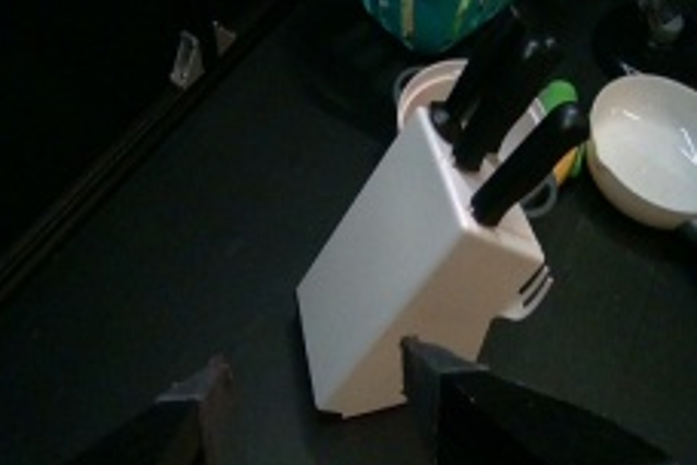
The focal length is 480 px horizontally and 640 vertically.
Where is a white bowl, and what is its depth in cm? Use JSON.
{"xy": [643, 130], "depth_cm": 36.2}
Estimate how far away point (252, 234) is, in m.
0.355
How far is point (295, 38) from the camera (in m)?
0.452
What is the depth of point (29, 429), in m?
0.303
